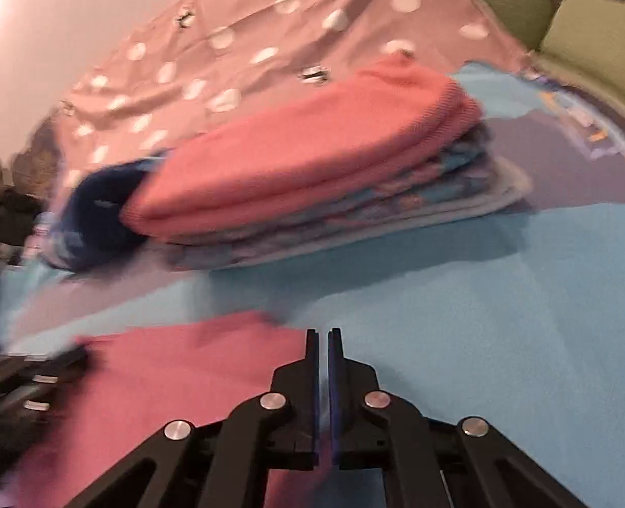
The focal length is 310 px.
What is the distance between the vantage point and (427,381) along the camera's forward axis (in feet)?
0.38

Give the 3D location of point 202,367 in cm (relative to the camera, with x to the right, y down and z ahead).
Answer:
(-5.7, 5.8, 14.6)

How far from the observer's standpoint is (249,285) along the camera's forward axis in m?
0.18

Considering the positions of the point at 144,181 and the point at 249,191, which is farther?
the point at 144,181

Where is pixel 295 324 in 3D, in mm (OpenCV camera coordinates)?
(-9, 35, 155)

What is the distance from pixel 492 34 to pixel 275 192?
0.75 meters

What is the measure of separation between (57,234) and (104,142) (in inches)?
27.94

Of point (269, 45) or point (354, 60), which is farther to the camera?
point (269, 45)

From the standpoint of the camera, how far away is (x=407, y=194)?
167mm

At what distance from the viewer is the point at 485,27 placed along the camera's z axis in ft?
1.73

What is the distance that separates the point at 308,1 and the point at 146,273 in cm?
80.6

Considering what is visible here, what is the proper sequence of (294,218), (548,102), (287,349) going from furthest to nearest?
1. (548,102)
2. (294,218)
3. (287,349)

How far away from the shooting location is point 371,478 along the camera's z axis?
0.306 ft

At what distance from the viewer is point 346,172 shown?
150 mm

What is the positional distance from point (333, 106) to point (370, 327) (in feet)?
0.41

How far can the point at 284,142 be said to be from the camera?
158 millimetres

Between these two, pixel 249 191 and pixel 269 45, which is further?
pixel 269 45

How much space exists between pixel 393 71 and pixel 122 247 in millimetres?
283

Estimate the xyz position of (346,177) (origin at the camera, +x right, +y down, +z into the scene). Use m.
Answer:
(0.017, -0.038, 0.151)

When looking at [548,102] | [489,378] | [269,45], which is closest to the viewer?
[489,378]

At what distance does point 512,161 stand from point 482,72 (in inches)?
11.65

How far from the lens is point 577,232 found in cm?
14.9

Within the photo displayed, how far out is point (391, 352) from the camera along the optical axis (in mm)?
129
